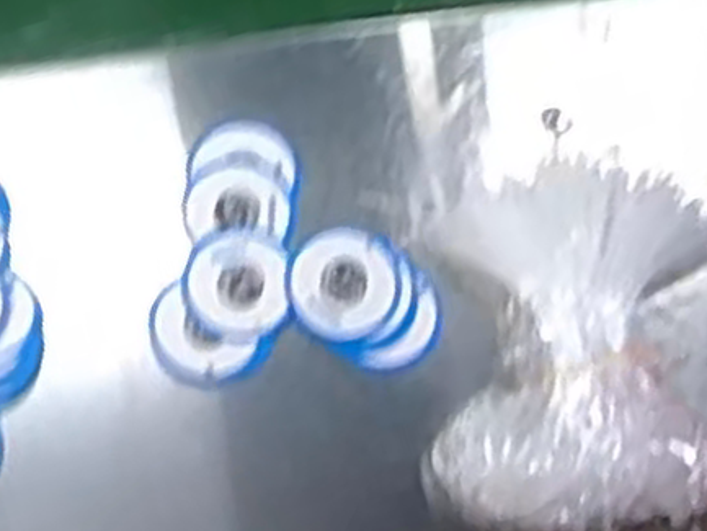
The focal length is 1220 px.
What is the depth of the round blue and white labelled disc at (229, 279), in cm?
52.1
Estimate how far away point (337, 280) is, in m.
0.510
